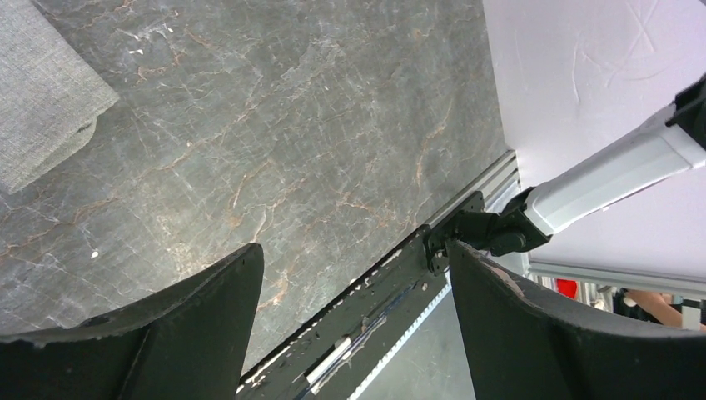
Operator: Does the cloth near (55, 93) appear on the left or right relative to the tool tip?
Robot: left
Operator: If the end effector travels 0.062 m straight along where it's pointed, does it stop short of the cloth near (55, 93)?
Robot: yes
